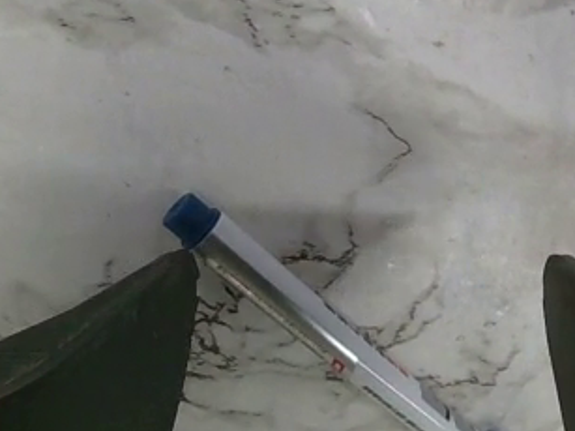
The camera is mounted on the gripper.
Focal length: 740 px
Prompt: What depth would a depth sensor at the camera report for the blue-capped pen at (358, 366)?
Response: Roughly 0.181 m from the viewpoint.

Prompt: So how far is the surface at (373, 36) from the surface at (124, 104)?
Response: Somewhere around 0.054 m.

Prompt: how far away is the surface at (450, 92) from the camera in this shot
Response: 0.167 m, roughly.

